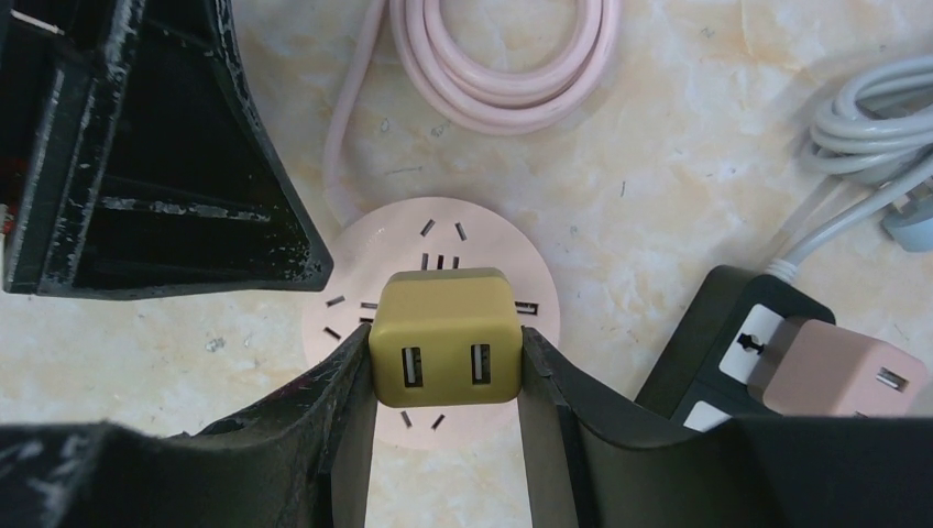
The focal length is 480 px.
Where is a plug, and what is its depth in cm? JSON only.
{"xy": [445, 334], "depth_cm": 12.1}
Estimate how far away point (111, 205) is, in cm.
11.1
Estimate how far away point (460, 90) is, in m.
0.199
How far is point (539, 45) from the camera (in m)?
0.216
